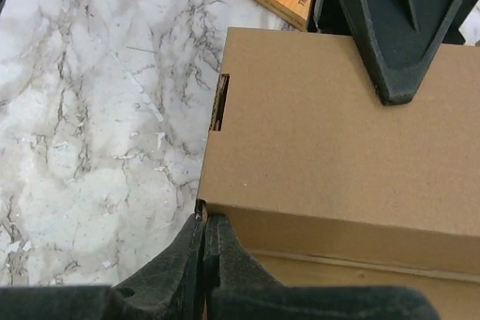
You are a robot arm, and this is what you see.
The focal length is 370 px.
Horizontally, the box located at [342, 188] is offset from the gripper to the right.
